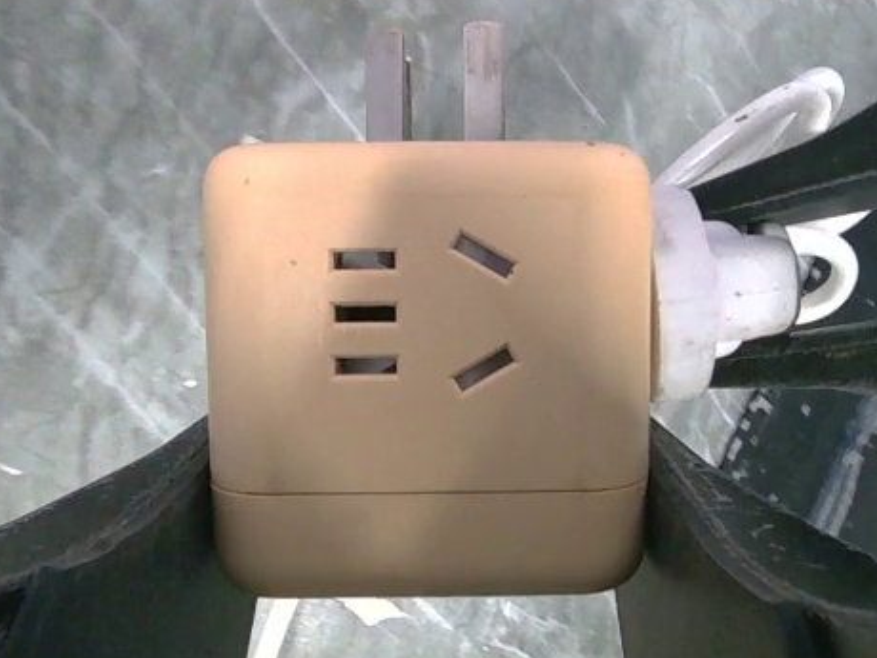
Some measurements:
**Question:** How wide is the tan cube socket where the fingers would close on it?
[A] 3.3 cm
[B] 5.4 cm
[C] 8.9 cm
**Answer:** [B] 5.4 cm

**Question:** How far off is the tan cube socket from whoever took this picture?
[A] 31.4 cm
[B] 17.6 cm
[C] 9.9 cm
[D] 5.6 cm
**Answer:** [C] 9.9 cm

